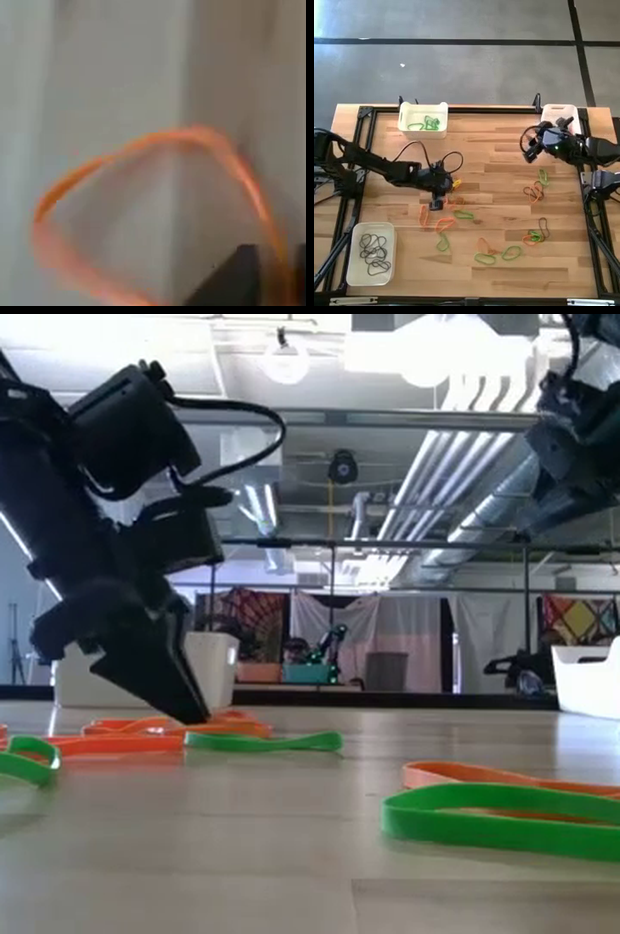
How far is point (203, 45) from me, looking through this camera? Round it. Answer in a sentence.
I'd say 13 cm.

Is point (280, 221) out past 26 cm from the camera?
no

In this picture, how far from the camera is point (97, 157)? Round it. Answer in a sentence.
I'd estimate 13 cm.

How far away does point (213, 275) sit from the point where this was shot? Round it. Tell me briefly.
Approximately 8 cm.

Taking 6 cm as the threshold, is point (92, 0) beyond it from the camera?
yes

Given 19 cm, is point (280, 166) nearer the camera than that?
yes

